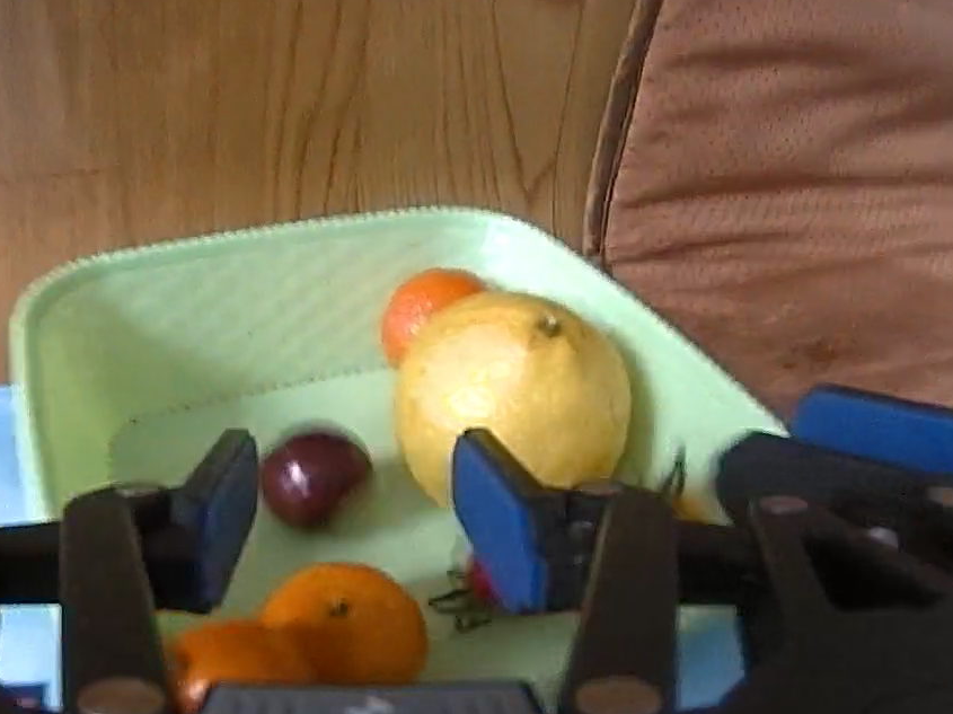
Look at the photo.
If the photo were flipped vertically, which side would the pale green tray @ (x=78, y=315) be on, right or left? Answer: left
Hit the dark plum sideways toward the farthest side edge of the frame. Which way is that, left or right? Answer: right
